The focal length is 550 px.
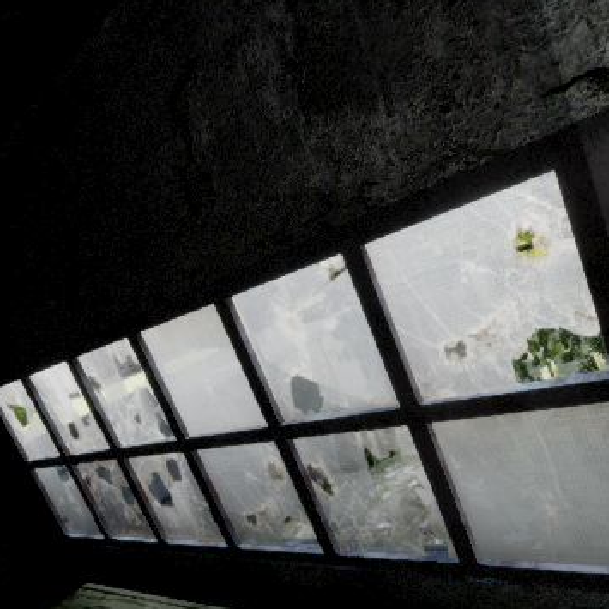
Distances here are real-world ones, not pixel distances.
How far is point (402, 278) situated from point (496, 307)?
8189 millimetres

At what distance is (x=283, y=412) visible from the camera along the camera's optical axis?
14.1ft

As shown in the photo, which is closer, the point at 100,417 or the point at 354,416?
the point at 354,416

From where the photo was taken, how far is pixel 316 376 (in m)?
13.7

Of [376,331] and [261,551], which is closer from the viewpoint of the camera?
[376,331]

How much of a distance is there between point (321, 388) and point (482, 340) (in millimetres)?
9399

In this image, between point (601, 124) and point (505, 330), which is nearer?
point (601, 124)

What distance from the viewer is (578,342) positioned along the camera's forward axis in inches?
619

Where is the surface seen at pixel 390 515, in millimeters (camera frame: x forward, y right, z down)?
(8525, 1402, 3457)

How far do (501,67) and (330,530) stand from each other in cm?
350

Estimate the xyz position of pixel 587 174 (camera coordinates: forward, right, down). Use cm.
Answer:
(240, 127, -58)

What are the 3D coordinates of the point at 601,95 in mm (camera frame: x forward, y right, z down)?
(2260, 1236, -859)

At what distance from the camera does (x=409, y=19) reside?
2700 mm

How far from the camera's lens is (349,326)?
15079mm

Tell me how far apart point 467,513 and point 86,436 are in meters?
11.6

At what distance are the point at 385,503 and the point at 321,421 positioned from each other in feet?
18.4

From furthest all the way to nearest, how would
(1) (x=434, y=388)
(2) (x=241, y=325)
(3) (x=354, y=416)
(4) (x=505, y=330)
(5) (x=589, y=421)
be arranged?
(4) (x=505, y=330) → (1) (x=434, y=388) → (5) (x=589, y=421) → (2) (x=241, y=325) → (3) (x=354, y=416)

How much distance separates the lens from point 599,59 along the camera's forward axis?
87.9 inches

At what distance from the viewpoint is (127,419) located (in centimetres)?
1398

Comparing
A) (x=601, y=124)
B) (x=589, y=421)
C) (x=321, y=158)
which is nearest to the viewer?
(x=601, y=124)

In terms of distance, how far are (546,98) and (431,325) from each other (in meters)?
16.2

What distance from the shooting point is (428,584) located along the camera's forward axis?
3699 millimetres

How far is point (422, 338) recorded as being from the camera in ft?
53.7
